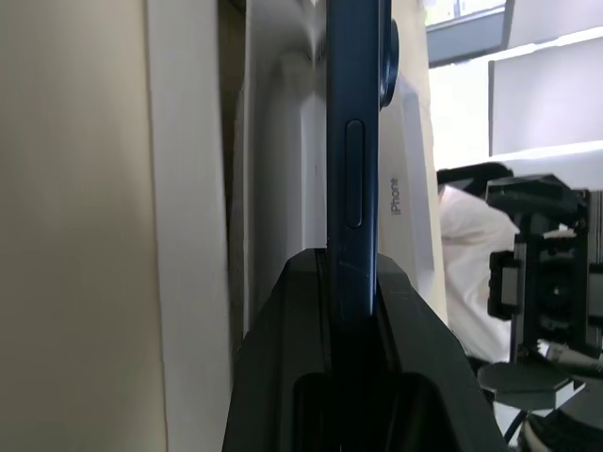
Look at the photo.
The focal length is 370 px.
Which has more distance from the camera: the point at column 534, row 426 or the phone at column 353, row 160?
point at column 534, row 426

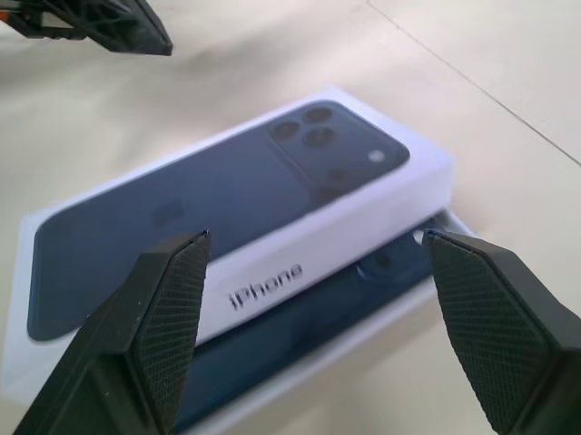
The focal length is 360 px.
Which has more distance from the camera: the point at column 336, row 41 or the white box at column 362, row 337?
point at column 336, row 41

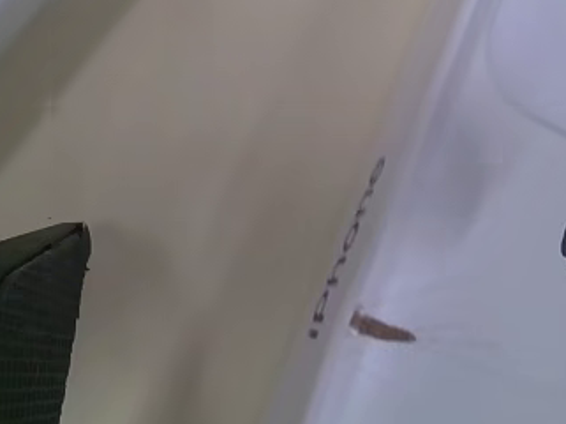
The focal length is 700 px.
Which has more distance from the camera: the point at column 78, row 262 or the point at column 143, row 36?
point at column 143, row 36

